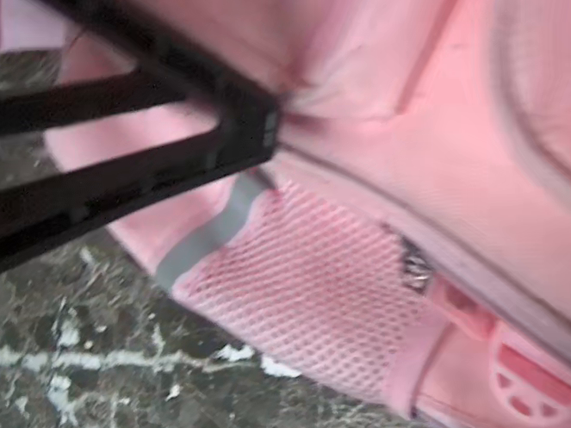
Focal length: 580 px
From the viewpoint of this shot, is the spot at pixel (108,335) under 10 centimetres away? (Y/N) N
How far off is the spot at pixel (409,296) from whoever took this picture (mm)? approximately 172 millimetres
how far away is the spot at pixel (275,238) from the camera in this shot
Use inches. approximately 7.9 inches
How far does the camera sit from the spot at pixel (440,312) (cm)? approximately 16.2 centimetres
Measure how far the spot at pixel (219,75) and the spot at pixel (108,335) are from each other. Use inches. approximately 6.1 inches
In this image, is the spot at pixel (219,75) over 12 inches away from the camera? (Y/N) N
